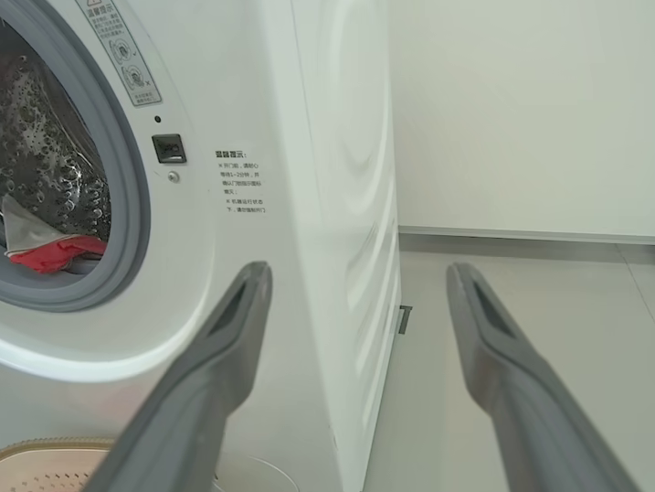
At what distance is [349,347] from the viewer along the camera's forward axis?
471 mm

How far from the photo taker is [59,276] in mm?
490

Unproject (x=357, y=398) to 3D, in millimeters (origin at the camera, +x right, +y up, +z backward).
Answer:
(34, -179, -519)

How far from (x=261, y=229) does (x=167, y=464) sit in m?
0.271

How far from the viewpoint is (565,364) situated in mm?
716

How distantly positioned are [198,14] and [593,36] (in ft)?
2.428

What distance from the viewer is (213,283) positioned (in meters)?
0.363

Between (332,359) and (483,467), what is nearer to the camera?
(332,359)

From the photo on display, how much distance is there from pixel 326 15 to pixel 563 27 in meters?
0.587

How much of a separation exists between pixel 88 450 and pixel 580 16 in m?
0.960

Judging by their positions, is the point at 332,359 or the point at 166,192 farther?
the point at 332,359

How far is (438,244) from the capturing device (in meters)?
1.123

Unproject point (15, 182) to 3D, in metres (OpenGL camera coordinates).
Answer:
(-0.359, 0.073, -0.520)

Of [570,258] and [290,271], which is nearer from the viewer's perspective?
[290,271]

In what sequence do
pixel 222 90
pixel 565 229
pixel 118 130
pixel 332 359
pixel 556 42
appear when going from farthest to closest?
pixel 565 229, pixel 556 42, pixel 332 359, pixel 118 130, pixel 222 90

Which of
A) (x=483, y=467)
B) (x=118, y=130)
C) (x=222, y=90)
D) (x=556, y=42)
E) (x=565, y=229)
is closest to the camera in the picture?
(x=222, y=90)

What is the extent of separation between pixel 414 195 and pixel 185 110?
72.7 cm

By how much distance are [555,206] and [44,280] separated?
2.888 feet

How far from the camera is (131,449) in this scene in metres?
0.063

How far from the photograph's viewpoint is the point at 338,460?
1.470 feet

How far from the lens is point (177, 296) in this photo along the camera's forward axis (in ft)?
1.336

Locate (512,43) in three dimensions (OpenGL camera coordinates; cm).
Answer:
(32.0, 35.4, -78.4)

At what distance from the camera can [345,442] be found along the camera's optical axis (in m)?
0.463
